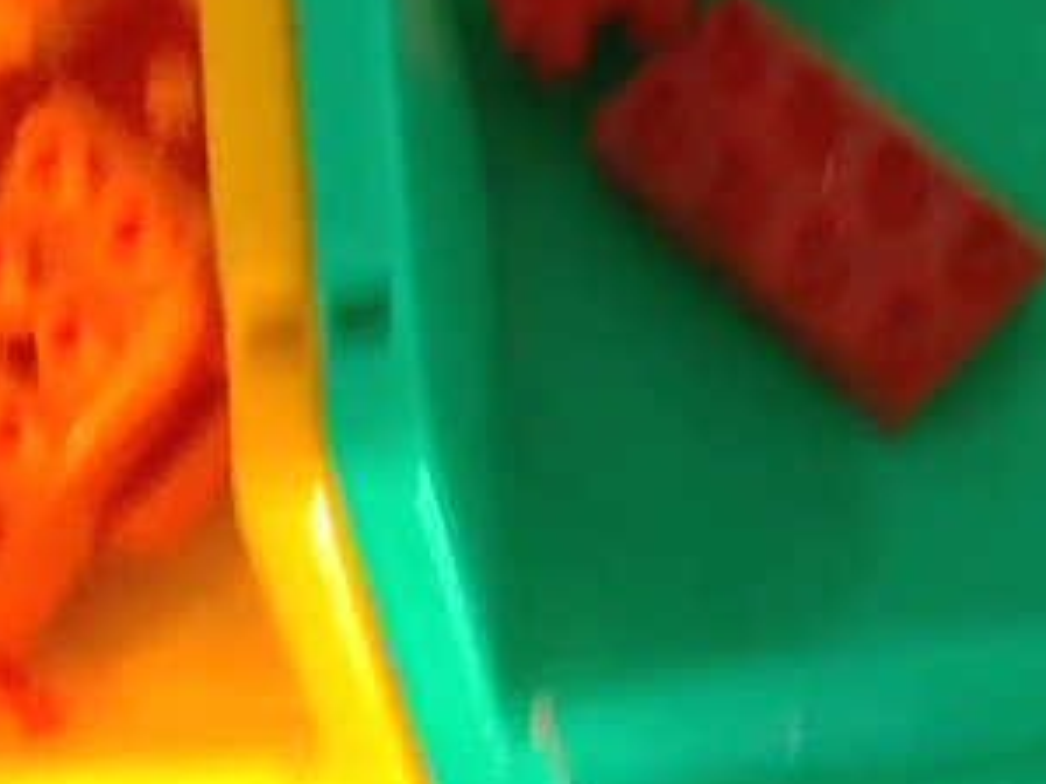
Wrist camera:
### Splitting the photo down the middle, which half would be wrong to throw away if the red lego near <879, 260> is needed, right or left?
right

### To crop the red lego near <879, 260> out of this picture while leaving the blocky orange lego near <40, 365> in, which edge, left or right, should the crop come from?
right

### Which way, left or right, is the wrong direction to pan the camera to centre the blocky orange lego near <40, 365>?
right

